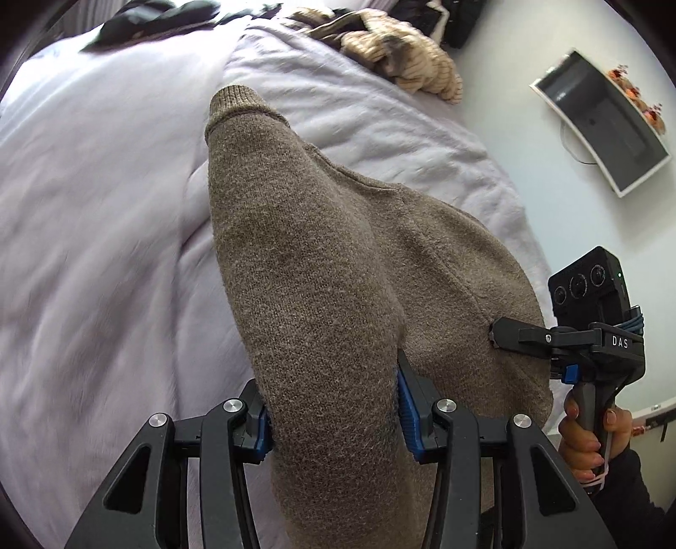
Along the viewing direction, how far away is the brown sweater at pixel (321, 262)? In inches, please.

3.6 inches

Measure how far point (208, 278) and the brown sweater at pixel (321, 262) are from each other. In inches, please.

5.3 inches

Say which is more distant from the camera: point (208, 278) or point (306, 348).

point (208, 278)

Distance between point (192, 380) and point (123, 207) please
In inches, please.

6.5 inches

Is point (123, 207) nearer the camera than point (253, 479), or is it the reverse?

point (253, 479)

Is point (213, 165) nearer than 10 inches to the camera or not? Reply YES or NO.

YES

